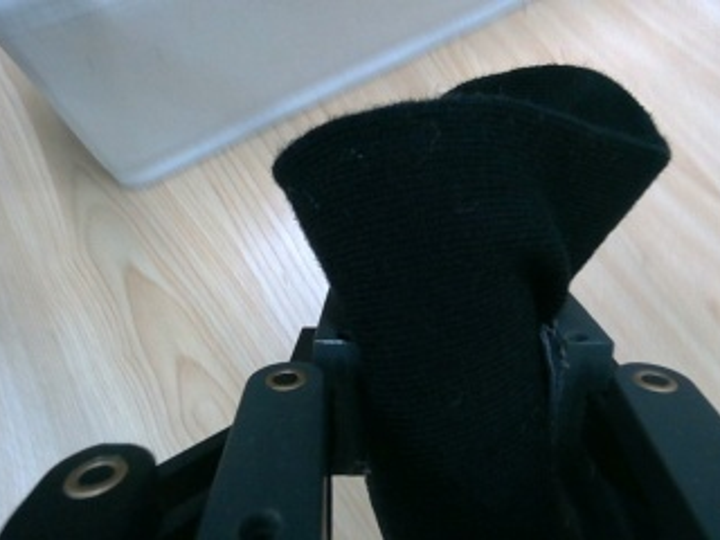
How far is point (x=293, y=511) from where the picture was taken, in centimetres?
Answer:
Approx. 5.0 centimetres.
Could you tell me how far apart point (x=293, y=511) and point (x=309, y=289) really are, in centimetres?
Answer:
Approx. 19.1 centimetres.
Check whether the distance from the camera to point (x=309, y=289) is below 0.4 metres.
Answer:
Yes.
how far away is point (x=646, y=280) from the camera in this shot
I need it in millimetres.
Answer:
Approx. 232 millimetres.
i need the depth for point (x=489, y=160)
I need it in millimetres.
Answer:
Approx. 65 millimetres.
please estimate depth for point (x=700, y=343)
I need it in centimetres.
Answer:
Approx. 21.8 centimetres.
